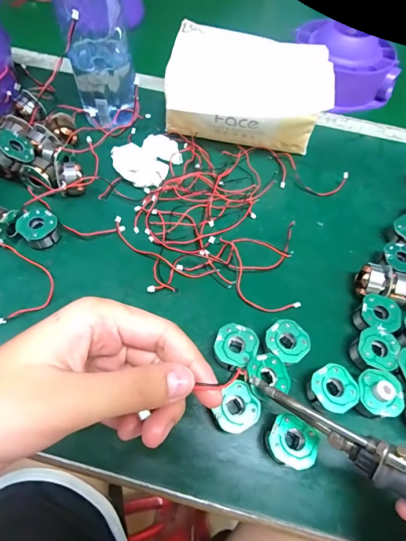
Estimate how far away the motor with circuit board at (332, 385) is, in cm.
23.8
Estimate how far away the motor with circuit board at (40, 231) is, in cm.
29.2
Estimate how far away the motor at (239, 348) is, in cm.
24.8
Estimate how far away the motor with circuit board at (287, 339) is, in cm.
25.4
